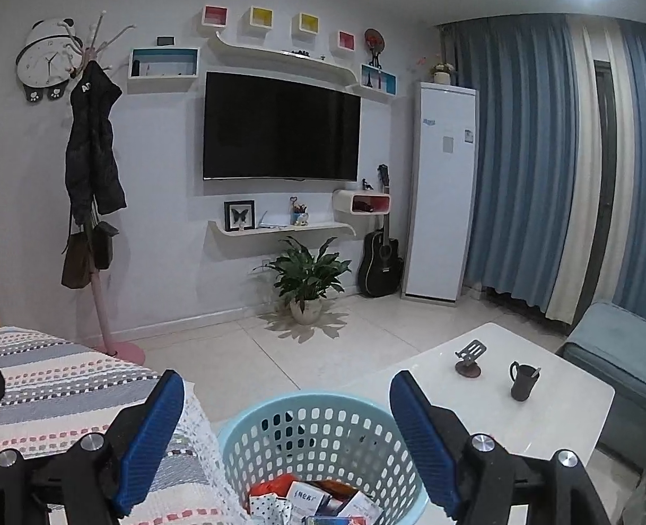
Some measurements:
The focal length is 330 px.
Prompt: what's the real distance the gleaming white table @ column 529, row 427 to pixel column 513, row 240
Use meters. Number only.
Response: 1.976

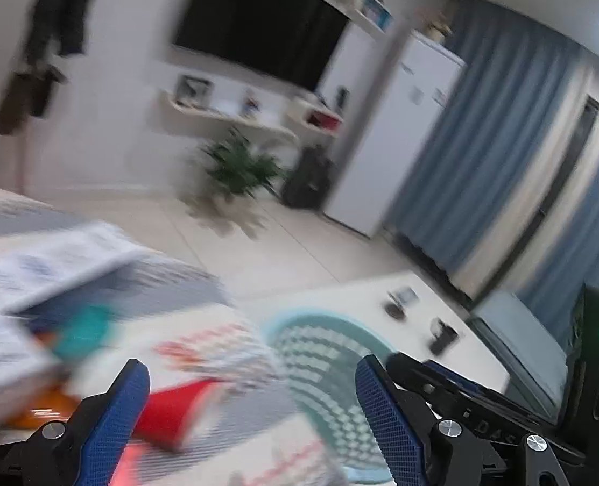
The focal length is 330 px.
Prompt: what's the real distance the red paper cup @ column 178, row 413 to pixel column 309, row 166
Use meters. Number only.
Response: 2.471

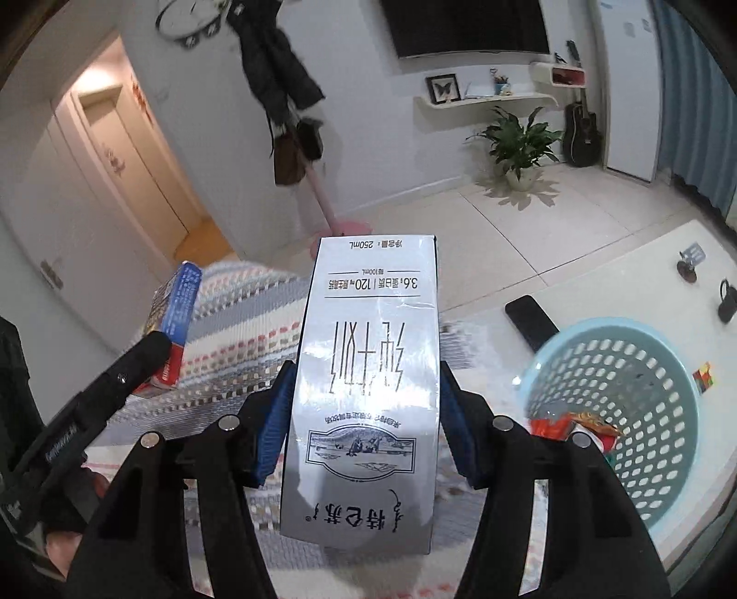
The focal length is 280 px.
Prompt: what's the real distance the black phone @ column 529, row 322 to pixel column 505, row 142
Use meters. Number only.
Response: 1.271

